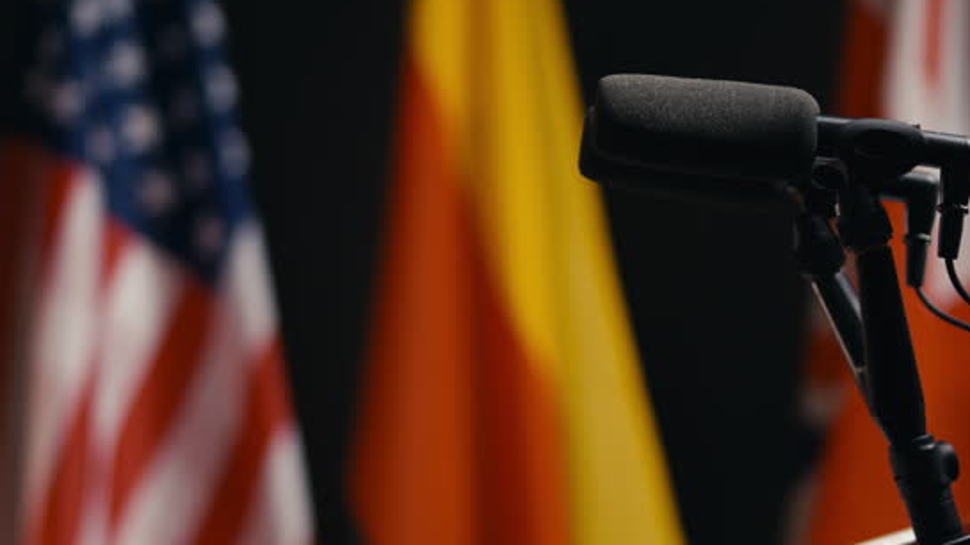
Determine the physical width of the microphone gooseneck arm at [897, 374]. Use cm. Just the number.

2.8

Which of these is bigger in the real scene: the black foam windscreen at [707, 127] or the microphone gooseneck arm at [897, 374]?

microphone gooseneck arm

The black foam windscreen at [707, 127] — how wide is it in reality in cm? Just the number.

5.6

